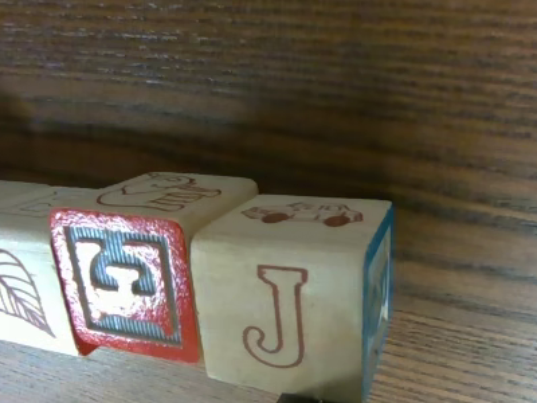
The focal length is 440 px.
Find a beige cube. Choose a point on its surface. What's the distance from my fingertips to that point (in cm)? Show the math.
Where the fingertips would meet: pixel (313, 395), depth: about 9.5 cm
Beige cube: pixel (293, 258), depth: about 6.9 cm
Ahead = object depth - fingertip depth = 6.9 - 9.5 = -2.6 cm
Right of the fingertips: about -0.3 cm
Down from the fingertips: about -3.1 cm
Total distance = sqrt(ahead^2 + right^2 + down^2) = sqrt((-2.6)^2 + (-0.3)^2 + (-3.1)^2) = 4.1 cm
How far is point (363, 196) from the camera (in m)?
0.093
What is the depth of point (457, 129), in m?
0.083
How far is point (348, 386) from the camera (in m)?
0.074
